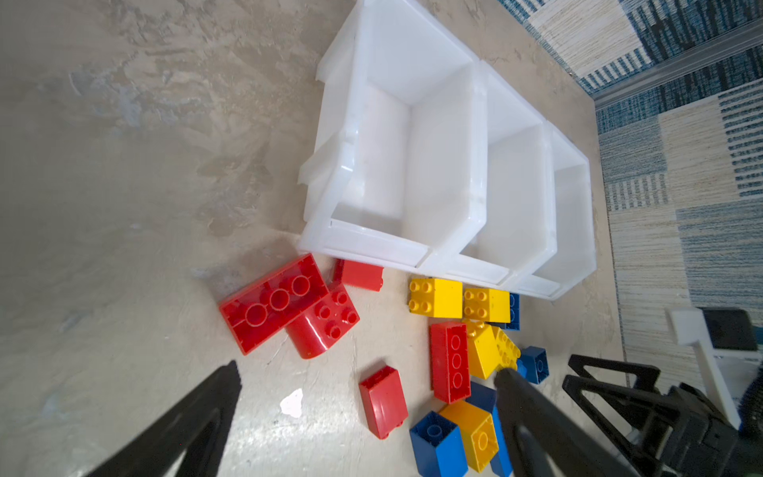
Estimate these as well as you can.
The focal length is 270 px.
Query: how should the end effector move to reach the blue brick at pixel x=435, y=434, relative to itself
Use mm.
Result: 58 millimetres to the right; 172 millimetres down; 75 millimetres forward.
Query: Is the yellow brick at pixel x=435, y=293 within a radius of 400 millimetres around the gripper fingertips? (Y/N)
Result: Y.
